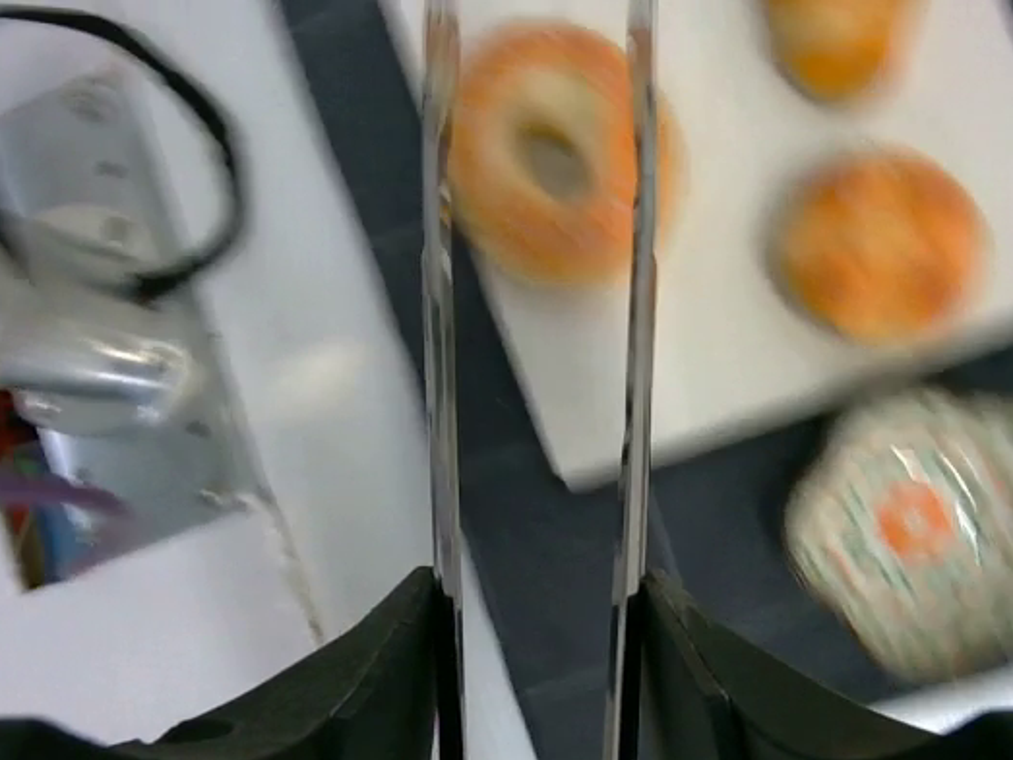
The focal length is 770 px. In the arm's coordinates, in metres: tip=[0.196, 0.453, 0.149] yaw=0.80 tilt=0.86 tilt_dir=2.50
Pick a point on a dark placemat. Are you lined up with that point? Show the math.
Dark placemat: at (543, 538)
Where the gripper would land, going straight down: (604, 526)
Error right in the image ≈ -0.024 m
Error up in the image ≈ -0.005 m
Image right, in the arm's axes = (cos(yaw), sin(yaw)) = (cos(0.80), sin(0.80)) = (0.697, 0.717)
Image up, in the arm's axes = (-sin(yaw), cos(yaw)) = (-0.717, 0.697)
Move = error right * image right + error up * image up = -0.024 * (0.697, 0.717) + (-0.005) * (-0.717, 0.697) = (-0.013, -0.021) m
New position = tip + move = (0.196, 0.453) + (-0.013, -0.021) = (0.183, 0.432) m
Distance to move = sqrt((-0.013)^2 + (-0.021)^2) = 0.025 m
Lined up (within 0.02 m)? 0.025 >= 0.02, so no
